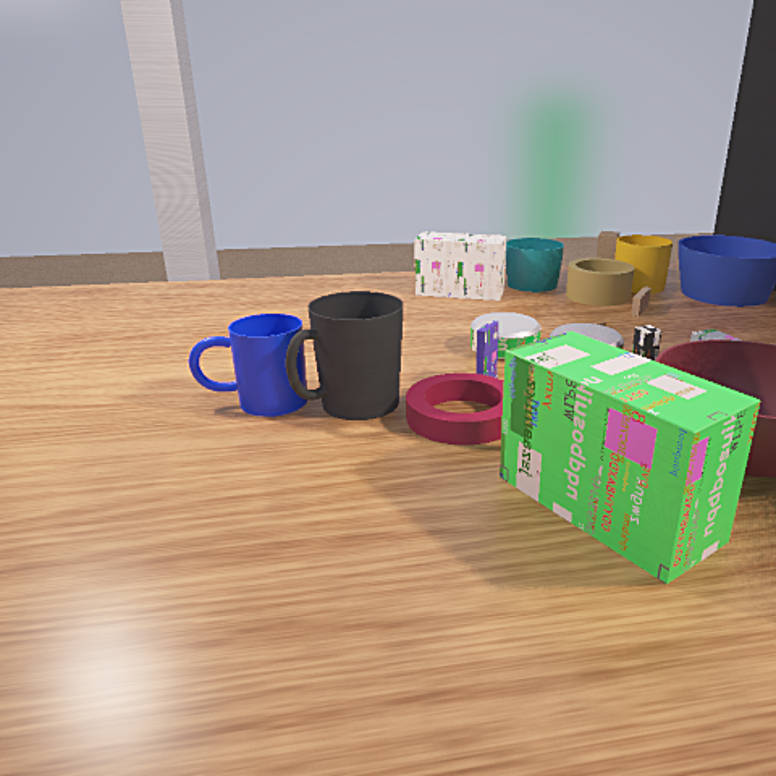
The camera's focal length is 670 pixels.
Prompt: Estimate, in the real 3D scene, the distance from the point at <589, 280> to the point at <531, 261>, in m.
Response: 0.099

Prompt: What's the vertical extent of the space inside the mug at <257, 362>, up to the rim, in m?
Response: 0.078

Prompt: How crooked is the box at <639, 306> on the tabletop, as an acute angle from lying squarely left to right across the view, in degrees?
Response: 56

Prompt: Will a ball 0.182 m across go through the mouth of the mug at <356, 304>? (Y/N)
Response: N.

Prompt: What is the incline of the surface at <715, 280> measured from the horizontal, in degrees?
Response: 78

